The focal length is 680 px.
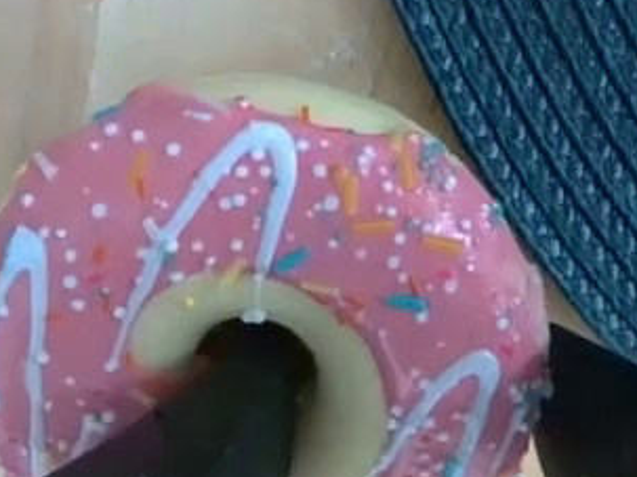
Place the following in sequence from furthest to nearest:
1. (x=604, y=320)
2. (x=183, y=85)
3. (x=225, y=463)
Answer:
1. (x=604, y=320)
2. (x=183, y=85)
3. (x=225, y=463)

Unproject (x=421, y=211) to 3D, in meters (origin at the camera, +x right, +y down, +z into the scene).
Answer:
(0.012, -0.003, 0.082)

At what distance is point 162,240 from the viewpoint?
0.084 meters

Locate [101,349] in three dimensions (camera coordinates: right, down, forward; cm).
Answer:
(-2.7, 1.4, 8.7)

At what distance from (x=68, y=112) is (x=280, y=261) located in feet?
0.173

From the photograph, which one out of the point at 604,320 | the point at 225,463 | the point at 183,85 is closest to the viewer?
the point at 225,463

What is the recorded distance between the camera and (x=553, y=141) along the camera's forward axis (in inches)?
4.19

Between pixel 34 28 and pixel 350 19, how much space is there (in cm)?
5.0

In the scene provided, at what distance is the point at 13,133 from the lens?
0.115 metres

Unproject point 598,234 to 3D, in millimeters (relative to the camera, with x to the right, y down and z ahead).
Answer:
(45, -1, 108)

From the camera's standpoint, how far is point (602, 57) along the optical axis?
0.103 meters

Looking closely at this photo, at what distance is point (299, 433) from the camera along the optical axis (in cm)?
9.1

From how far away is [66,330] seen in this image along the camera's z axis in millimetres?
87

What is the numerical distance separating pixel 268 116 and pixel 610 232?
6.0 cm

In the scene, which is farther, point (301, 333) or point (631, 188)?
point (631, 188)

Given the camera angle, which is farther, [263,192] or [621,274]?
[621,274]

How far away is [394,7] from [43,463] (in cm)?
8.2

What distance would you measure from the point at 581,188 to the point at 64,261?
0.252ft

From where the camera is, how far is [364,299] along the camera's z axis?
0.273 feet

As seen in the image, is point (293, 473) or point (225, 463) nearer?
point (225, 463)

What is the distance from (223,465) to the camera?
6.7 cm

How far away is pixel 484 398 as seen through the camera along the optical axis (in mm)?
85

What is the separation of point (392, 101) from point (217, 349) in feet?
0.155
